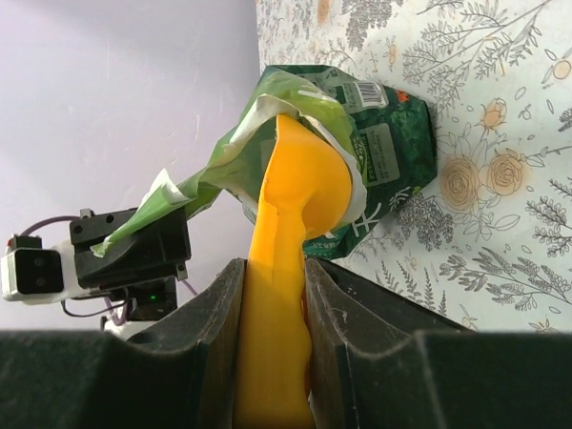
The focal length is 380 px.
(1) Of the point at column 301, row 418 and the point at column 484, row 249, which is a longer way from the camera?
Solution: the point at column 484, row 249
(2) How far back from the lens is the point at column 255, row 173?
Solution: around 24.7 cm
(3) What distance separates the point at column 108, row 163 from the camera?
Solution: around 82.7 cm
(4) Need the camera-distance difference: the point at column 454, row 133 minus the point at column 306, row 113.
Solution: around 5.4 cm
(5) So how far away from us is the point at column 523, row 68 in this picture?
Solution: around 21.9 cm
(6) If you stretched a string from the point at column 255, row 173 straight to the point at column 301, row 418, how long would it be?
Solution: around 17.1 cm
